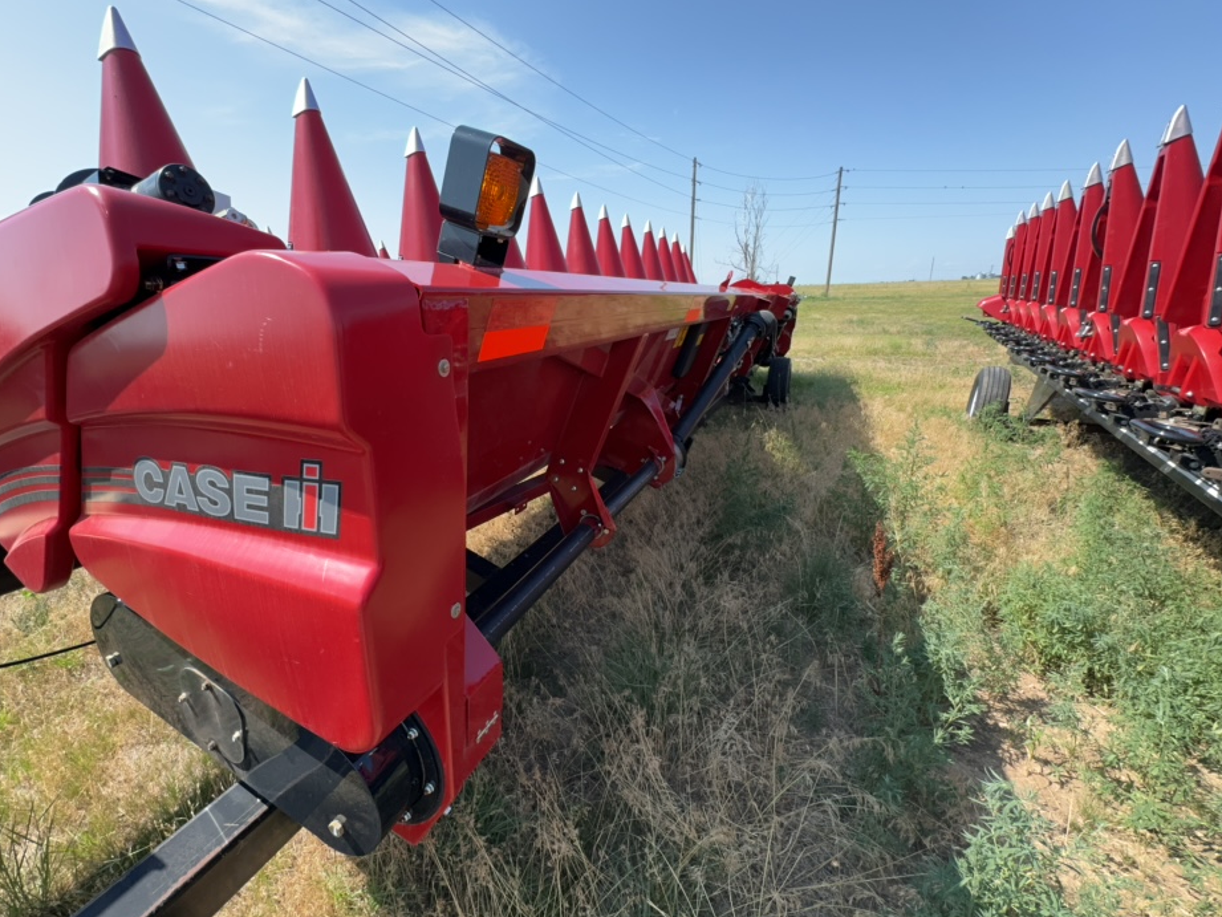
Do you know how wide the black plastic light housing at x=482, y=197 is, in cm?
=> 15.3
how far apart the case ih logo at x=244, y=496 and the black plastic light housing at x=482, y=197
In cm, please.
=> 66.3
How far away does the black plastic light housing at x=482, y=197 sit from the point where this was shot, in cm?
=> 133.9
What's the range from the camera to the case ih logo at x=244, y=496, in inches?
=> 43.7
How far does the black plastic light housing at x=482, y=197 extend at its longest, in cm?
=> 23.9
